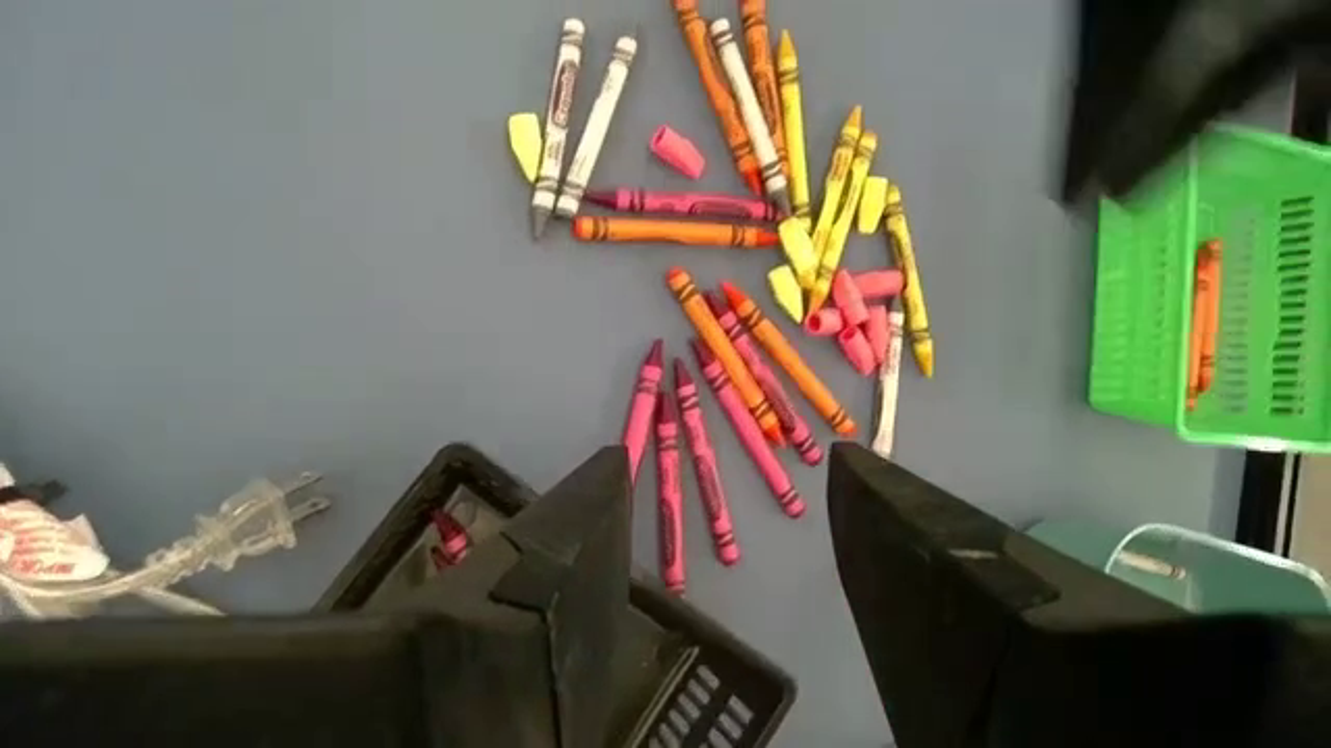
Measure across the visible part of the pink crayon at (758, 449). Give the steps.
True size ≈ 9.1 cm
Opposite edges: (693, 339), (797, 514)
Size in the image = √((797 - 693)² + (514 - 339)²) = 204 px
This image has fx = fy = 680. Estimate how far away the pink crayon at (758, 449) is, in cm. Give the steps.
Distance from the camera = focal length × true size / size in the image = 680 × 9.1 / 204 = 30.3 cm
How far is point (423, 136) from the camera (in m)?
0.26
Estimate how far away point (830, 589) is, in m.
0.31
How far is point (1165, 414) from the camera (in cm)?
31.2
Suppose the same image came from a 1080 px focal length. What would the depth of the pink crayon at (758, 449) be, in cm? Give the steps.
Distance from the camera = focal length × true size / size in the image = 1080 × 9.1 / 204 = 48.2 cm
